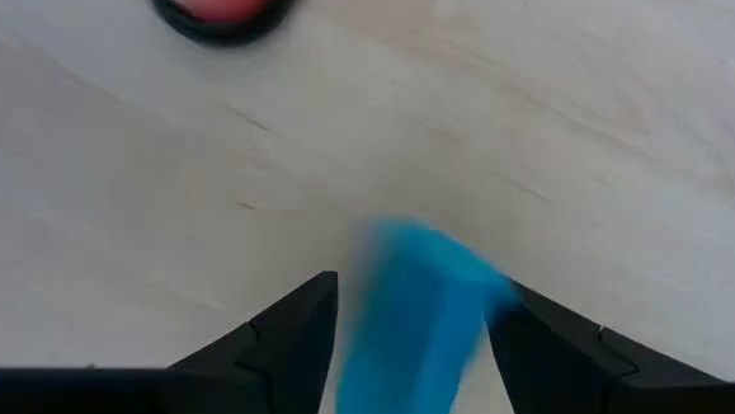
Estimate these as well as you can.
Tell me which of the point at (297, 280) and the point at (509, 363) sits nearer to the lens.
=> point at (509, 363)
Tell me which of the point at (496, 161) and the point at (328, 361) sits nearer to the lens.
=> point at (328, 361)
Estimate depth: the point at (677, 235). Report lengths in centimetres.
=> 11.4
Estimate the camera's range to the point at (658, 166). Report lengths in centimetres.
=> 11.4
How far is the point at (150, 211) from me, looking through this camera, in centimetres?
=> 12.6
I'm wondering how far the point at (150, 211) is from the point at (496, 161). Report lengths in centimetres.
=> 10.5
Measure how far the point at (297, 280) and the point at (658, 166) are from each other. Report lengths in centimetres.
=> 10.8
